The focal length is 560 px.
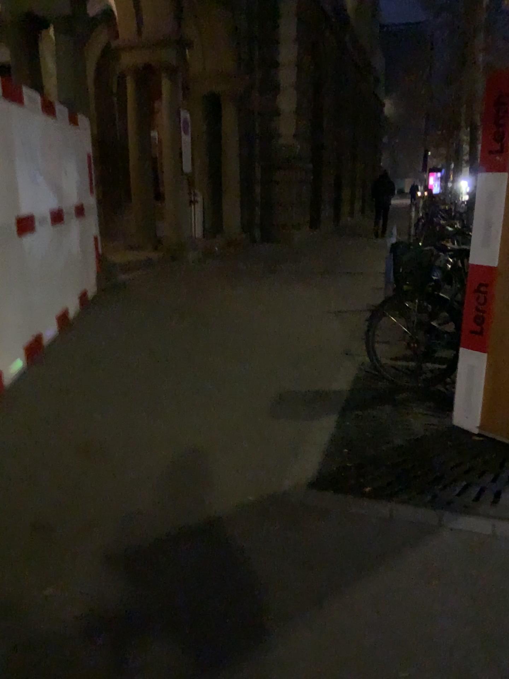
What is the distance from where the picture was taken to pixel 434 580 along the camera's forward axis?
2.07 metres

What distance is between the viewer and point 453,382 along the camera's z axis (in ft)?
11.5

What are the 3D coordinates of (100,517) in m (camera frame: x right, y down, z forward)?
(-0.67, 0.82, 2.48)

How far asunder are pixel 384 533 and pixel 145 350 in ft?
9.61

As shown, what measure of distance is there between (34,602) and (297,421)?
6.27 ft

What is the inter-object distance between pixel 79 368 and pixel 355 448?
2.27 m

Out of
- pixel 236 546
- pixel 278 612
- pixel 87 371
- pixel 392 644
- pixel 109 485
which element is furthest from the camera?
pixel 87 371

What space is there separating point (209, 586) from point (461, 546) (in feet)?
3.37

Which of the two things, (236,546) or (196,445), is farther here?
(196,445)

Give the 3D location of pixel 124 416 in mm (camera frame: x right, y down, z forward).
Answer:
(-806, 528, 3510)

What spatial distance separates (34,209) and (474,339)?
3514 millimetres

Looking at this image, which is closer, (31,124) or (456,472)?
(456,472)

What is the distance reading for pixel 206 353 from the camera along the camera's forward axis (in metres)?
4.77

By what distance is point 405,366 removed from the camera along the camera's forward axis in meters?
3.96

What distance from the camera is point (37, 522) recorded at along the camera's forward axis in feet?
7.99

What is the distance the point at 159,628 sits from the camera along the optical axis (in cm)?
185

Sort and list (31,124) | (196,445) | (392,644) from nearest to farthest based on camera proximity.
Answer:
(392,644) < (196,445) < (31,124)

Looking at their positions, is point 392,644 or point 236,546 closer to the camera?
point 392,644

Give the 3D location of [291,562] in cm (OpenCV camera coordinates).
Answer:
(15, 90, 219)

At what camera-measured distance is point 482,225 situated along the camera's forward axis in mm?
3061

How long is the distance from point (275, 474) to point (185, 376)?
152 centimetres

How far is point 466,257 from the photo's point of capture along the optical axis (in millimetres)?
3250

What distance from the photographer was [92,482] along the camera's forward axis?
2760 millimetres
